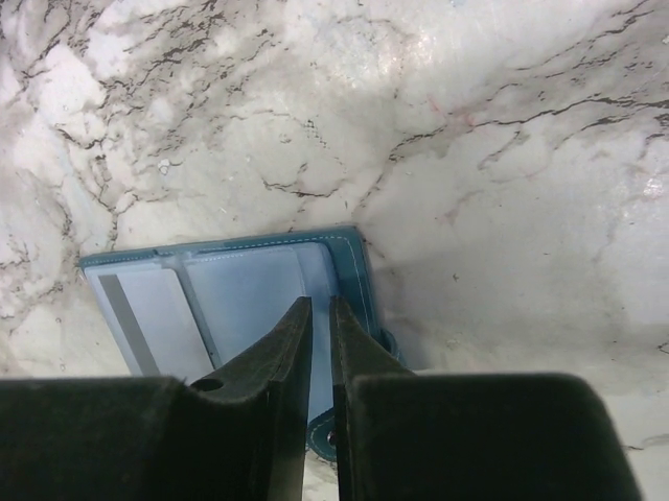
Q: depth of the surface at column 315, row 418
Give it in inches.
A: 7.5
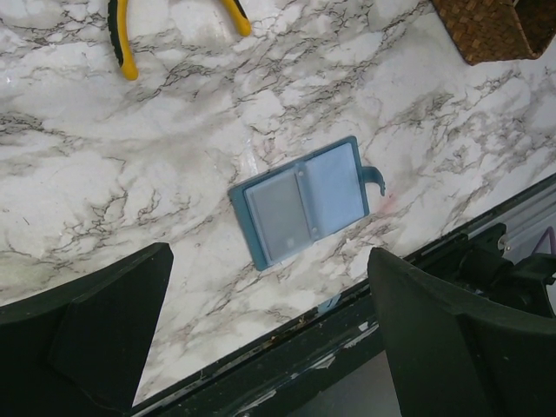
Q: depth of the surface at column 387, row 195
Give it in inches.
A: 17.4
